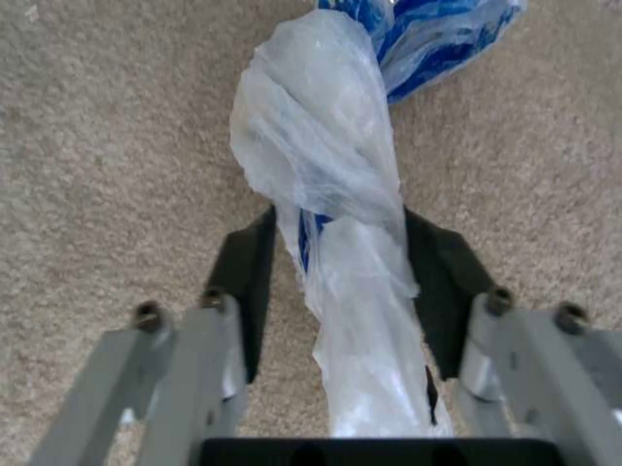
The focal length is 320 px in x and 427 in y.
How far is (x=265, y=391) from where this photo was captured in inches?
6.21

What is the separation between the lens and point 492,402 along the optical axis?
8.7 cm

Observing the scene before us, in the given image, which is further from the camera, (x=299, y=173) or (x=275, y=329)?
(x=275, y=329)

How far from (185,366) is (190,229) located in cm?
8.7

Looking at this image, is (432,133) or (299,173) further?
(432,133)

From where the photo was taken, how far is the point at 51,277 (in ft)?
0.46

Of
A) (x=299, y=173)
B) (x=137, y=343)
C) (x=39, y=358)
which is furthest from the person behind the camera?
(x=39, y=358)

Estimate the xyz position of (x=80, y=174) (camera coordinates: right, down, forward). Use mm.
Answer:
(-103, -19, 140)

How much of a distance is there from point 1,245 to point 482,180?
8.82 inches

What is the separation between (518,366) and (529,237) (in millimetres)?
116

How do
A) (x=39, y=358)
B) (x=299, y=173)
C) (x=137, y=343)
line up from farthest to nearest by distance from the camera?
1. (x=39, y=358)
2. (x=299, y=173)
3. (x=137, y=343)

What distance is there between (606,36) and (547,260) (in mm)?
86

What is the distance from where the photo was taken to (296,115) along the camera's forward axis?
11.2 cm

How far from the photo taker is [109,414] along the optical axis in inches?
2.44

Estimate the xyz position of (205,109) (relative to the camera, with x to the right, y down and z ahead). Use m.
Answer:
(-0.048, -0.042, 0.142)

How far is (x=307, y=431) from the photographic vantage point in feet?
0.53

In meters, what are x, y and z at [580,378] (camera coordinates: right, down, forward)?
(0.053, 0.021, 0.061)

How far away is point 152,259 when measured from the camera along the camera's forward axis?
144 mm

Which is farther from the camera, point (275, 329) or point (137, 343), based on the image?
point (275, 329)

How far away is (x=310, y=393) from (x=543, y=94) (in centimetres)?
16.2

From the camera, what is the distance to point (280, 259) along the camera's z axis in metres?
0.15

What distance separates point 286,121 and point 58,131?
10.5 centimetres

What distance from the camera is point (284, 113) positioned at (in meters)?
0.11
